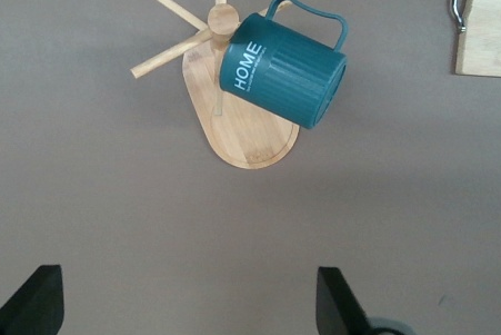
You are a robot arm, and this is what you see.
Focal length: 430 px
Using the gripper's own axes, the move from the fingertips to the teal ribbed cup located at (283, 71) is 0.068 m right, 0.093 m up and 0.219 m forward.
